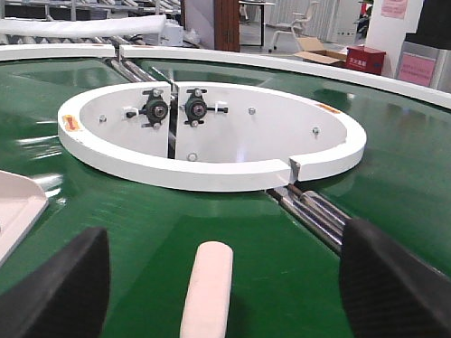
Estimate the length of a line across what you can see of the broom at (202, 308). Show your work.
True size: about 3.7 cm
Endpoints: (185, 306), (228, 312)
Size in the image = sqrt((228 - 185)^2 + (312 - 306)^2) = 43 px
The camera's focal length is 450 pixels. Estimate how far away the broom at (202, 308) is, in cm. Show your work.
Depth = focal length * true size / size in the image = 450 * 3.7 / 43 = 38.7 cm
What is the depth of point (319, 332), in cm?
44.5
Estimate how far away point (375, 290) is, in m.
0.10
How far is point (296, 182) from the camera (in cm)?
78.0
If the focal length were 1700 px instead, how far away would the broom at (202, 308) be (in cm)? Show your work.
Depth = focal length * true size / size in the image = 1700 * 3.7 / 43 = 146.3 cm
